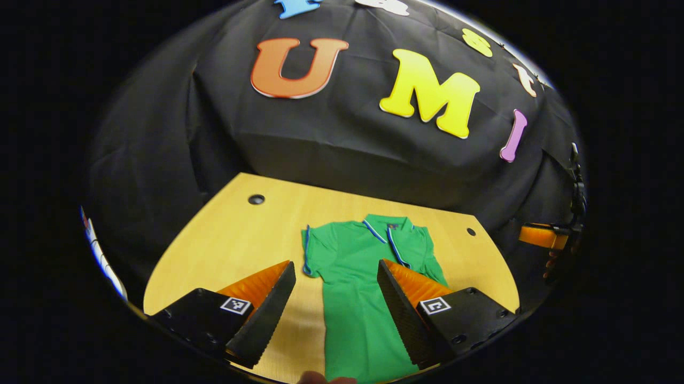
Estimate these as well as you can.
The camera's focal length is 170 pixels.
Please verify whether the lens is less than 15 inches from the black cloth wall seen at (332, 138).
Answer: nope
Depth estimate for the light wooden table seen at (235, 240), please.
Answer: 14.1 inches
Please report the distance between the lens and the spot at (386, 154).
Answer: 21.7 inches
Is the green polo shirt seen at (355, 298) nearer the camera than the spot at (473, 140), or is it the reverse?
Answer: the green polo shirt seen at (355, 298)
Give me the range from the camera to the spot at (280, 135).
Answer: 20.9 inches
How far does the spot at (327, 216) lie from the point of view of this shot?
Answer: 20.6 inches
